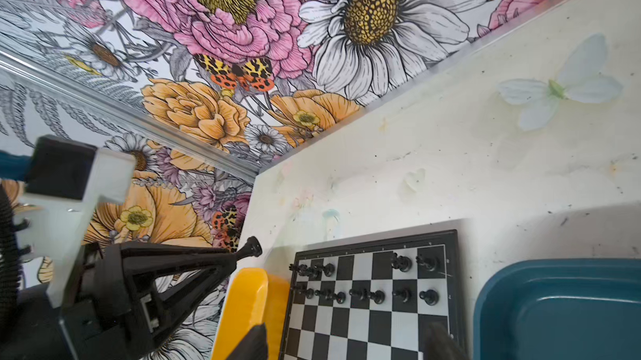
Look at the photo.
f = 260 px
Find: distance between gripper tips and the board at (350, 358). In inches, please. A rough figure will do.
Around 12 inches, I'd say.
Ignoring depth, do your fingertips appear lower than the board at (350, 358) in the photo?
No.
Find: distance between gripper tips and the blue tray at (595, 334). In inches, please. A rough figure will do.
Around 9 inches, I'd say.
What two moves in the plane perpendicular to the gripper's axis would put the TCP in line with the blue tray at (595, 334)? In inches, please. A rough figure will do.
The in-plane displacement from the gripper axis to the blue tray at (595, 334) amounts to 8 inches right and 4 inches down.
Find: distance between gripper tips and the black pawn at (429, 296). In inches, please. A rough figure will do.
Around 9 inches, I'd say.
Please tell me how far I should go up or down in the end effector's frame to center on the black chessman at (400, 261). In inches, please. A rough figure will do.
It's 5 inches down in the gripper's frame.
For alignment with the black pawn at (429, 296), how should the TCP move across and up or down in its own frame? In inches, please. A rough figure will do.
The gripper should go 4 inches right and 6 inches down.
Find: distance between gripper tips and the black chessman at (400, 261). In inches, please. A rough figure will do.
Around 10 inches, I'd say.
